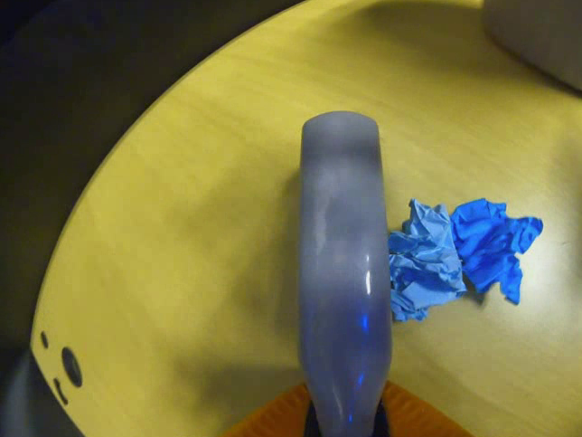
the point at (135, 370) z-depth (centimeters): 18
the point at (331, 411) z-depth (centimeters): 8
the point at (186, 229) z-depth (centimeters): 19
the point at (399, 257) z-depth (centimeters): 12
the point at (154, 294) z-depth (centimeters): 19
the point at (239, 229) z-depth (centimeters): 18
